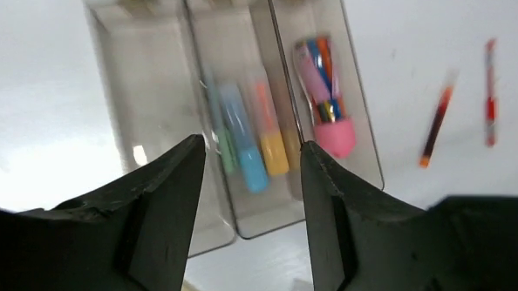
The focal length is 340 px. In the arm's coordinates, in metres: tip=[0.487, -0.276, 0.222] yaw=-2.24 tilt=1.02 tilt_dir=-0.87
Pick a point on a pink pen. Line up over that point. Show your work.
Pink pen: pixel (332, 137)
Spot straight below the gripper: (194, 143)
Error right in the image: about 0.137 m
Error up in the image: about 0.008 m
Image right, in the arm's axes = (cos(yaw), sin(yaw)) = (cos(-2.24), sin(-2.24)) = (-0.620, -0.784)
Image up, in the arm's axes = (-sin(yaw), cos(yaw)) = (0.784, -0.620)
Move = error right * image right + error up * image up = 0.137 * (-0.620, -0.784) + 0.008 * (0.784, -0.620) = (-0.079, -0.112) m
Goal = tip + move = (0.487, -0.276) + (-0.079, -0.112) = (0.408, -0.388) m
Length of the move = sqrt((-0.079)^2 + (-0.112)^2) = 0.137 m
Already lined up (within 0.02 m)? 0.137 >= 0.02, so no
